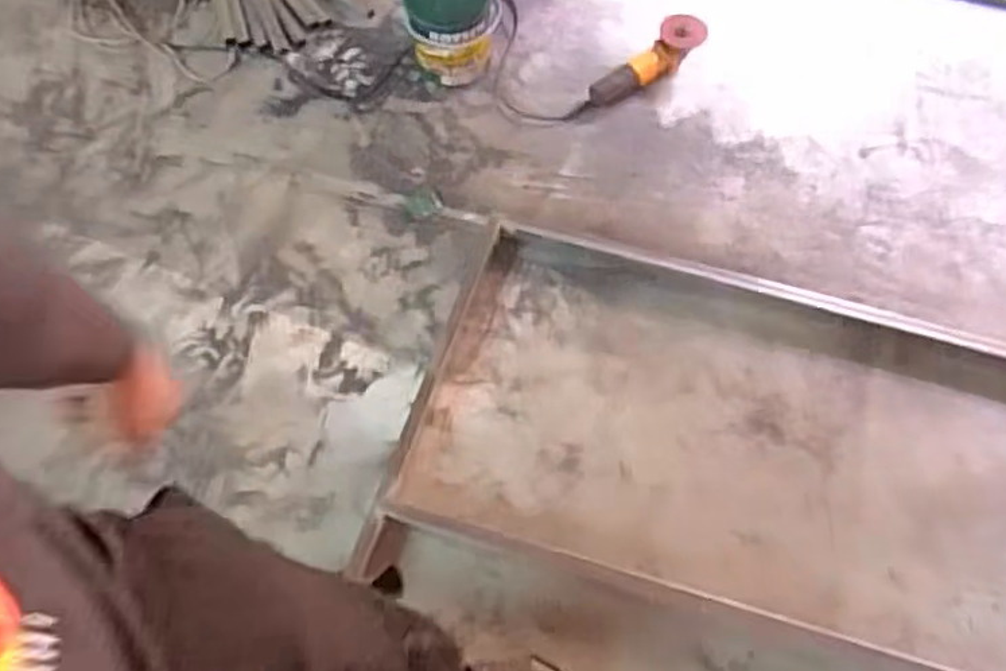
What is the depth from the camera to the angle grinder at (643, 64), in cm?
173.2
